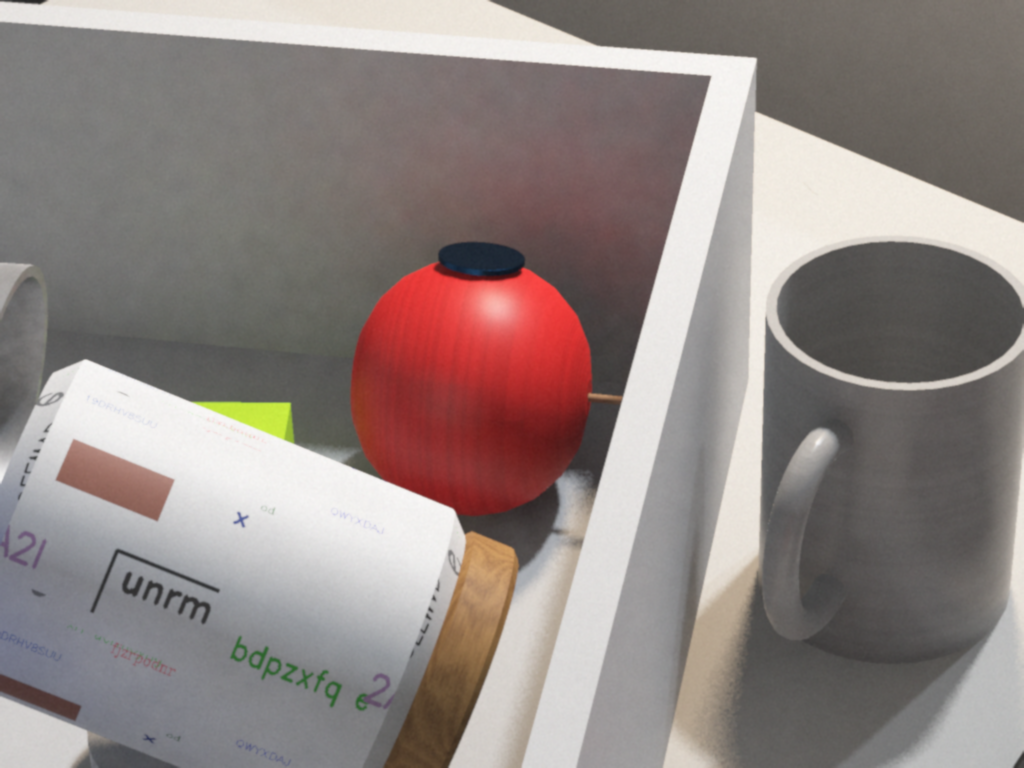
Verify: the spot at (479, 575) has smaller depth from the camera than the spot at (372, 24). yes
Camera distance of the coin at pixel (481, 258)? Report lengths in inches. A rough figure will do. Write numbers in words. thirty-five inches
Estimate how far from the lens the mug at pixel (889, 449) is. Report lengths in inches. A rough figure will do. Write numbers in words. thirty-two inches
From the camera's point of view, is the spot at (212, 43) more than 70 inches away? no
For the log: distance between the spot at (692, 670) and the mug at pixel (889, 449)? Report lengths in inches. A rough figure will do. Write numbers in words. four inches
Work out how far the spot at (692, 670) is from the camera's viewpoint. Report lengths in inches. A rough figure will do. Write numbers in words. thirty-four inches
